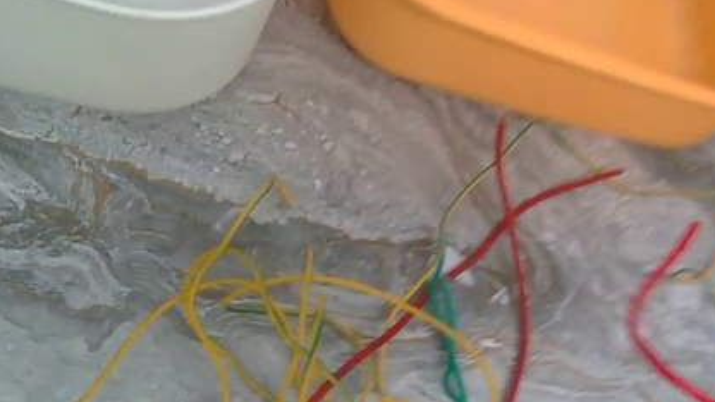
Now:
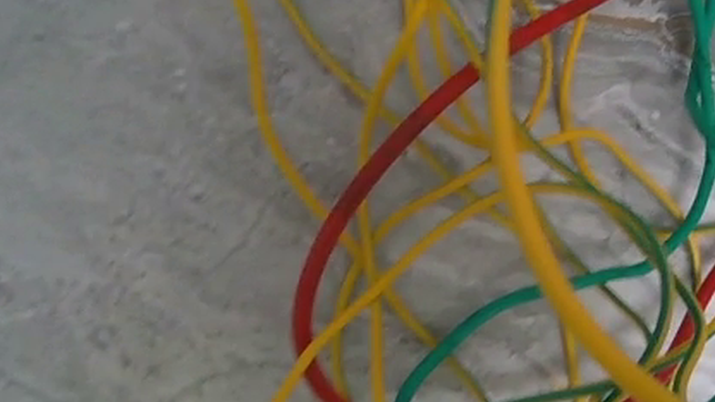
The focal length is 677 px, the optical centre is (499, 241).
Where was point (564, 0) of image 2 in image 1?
[375, 337]
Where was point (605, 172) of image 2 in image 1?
out of view
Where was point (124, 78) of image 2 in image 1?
out of view
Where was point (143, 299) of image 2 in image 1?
out of view
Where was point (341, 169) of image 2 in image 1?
out of view
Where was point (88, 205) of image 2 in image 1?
out of view
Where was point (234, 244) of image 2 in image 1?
out of view
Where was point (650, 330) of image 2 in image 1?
out of view
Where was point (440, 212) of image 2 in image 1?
out of view
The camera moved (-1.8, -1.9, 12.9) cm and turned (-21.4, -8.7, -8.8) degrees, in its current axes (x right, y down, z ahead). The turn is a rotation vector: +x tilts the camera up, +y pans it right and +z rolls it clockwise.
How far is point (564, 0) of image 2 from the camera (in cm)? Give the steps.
Same point in image 1: (375, 337)
Lens distortion: small
With the camera's turn undone = (375, 337) rotated by (21.4, 8.7, 8.8) degrees = (485, 69)
Shift in x = 485 - 564 = -79 px
Pixels from centre = 485 - 499 = -14 px
Depth = (focal length * move right - pixels from centre * move ahead) / shift = (677 * (-1.8) - (-14) * 12.9) / (-79) = (-1218.6 - (-180.6)) / (-79) = -1038 / (-79) = 13.1 cm
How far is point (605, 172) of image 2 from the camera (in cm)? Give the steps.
Same point in image 1: out of view, so can't triangulate
Estimated depth ≈ 13.9 cm
